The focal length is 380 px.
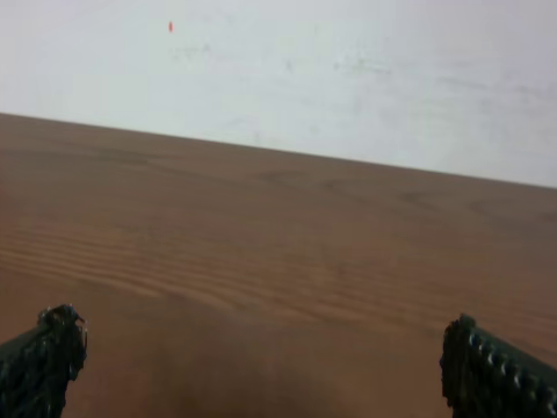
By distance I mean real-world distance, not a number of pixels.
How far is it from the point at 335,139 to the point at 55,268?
436 mm

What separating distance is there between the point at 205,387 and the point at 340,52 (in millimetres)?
468

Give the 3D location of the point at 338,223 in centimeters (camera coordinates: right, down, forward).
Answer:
(7.0, 1.7, 45.4)

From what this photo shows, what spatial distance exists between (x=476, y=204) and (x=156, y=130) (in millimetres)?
501

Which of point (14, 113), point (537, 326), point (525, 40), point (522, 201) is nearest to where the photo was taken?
point (537, 326)

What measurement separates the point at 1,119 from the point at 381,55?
23.75 inches

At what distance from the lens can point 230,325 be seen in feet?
0.990

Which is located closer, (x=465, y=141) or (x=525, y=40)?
(x=525, y=40)

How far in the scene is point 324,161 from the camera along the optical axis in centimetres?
59.8

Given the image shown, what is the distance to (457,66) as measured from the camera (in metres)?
0.545

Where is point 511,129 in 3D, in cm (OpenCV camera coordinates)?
(35.4, -12.1, 58.8)

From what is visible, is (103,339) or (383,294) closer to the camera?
(103,339)

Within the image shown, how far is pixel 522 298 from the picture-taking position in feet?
1.241

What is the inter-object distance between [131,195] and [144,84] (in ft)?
0.723

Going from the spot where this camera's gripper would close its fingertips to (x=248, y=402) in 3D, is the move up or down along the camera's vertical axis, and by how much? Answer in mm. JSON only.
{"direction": "down", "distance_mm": 95}

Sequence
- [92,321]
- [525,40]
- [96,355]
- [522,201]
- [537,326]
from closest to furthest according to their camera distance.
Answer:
[96,355], [92,321], [537,326], [525,40], [522,201]

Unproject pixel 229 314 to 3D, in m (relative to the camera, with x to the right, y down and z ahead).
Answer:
(-0.042, 0.087, 0.312)

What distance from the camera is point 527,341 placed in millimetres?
331

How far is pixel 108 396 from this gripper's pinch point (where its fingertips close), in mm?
197

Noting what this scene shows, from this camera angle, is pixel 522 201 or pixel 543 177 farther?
pixel 543 177

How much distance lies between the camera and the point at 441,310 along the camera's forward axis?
1.149ft

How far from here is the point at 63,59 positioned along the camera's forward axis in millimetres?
561

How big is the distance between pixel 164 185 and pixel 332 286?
252 mm

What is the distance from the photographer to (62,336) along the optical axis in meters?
0.087

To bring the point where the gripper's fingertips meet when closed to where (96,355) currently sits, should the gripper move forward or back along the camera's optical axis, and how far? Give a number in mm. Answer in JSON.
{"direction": "forward", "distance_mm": 166}

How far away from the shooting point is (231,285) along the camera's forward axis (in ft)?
1.119

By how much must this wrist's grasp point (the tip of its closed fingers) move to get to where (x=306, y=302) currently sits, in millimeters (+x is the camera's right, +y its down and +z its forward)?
(30, 49, 240)
